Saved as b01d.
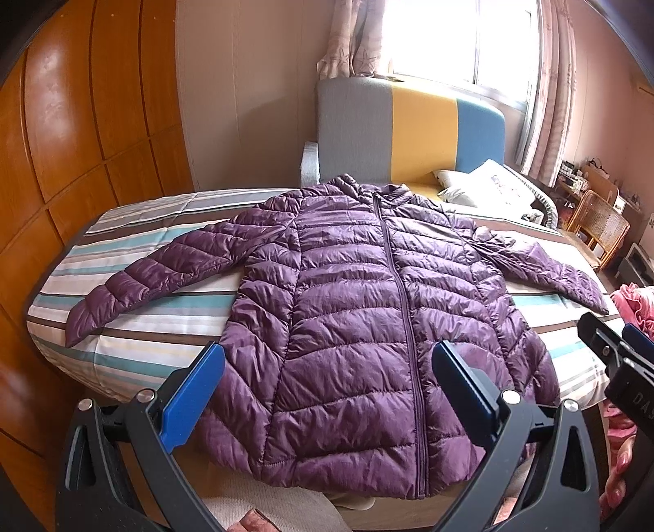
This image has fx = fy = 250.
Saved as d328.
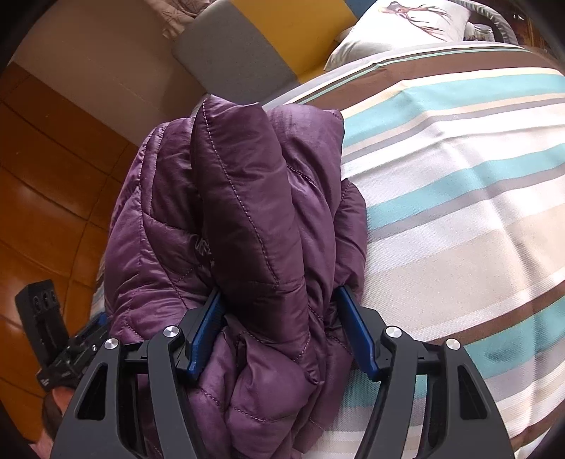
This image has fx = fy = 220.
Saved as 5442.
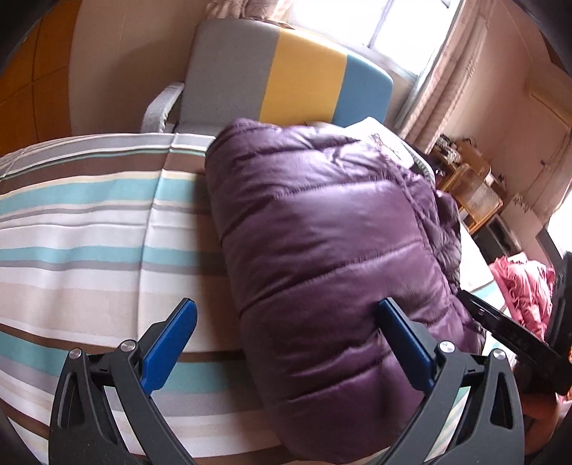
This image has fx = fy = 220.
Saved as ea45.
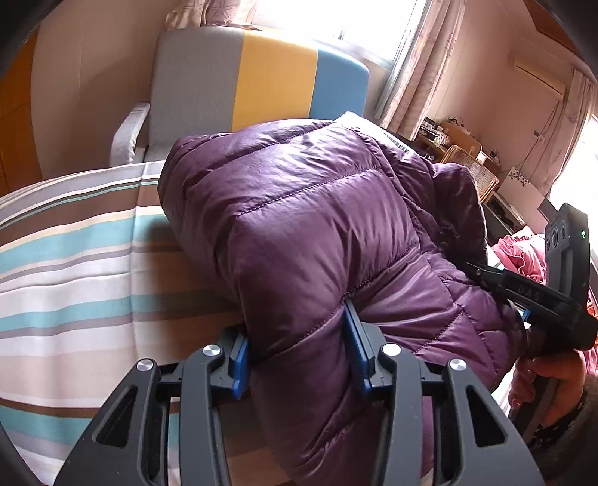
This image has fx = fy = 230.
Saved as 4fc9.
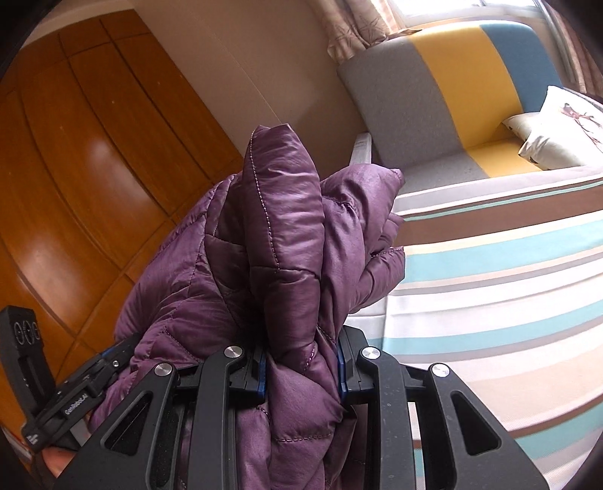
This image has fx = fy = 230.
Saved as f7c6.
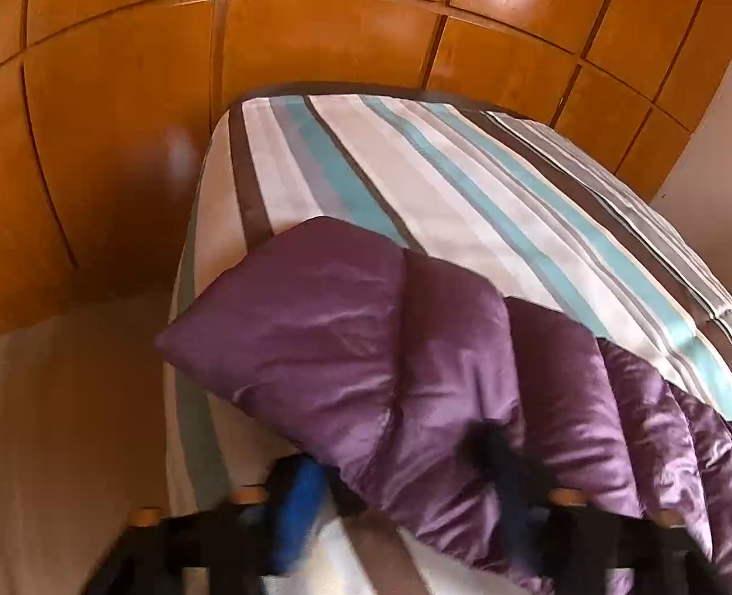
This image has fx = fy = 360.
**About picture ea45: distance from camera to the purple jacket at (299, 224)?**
4.6 inches

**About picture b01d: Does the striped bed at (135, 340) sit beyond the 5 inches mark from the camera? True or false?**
true

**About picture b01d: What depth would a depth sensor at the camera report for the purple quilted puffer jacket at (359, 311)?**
11.6 inches

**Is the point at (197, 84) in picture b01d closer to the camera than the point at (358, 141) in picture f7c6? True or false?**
false

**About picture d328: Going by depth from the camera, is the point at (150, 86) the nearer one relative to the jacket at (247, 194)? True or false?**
false

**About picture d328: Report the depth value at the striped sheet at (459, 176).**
3.8 inches

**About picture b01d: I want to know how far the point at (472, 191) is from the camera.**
33.0 inches

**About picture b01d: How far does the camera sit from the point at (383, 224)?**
18.6 inches

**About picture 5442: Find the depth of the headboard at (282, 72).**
31.5 inches

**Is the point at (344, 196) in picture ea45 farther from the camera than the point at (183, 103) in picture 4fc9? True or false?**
false

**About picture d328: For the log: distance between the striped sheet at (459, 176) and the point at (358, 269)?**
3.5 inches

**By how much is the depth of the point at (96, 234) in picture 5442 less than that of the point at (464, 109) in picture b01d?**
32.9 inches

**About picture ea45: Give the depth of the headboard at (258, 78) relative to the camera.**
31.2 inches

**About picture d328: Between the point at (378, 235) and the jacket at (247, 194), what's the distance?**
3.2 inches

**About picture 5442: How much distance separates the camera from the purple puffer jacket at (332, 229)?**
5.2 inches

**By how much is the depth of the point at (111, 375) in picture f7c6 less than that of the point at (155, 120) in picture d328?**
24.1 inches

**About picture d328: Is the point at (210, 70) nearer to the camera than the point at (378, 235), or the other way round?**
the point at (378, 235)

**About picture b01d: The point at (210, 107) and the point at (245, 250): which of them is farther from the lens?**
the point at (210, 107)

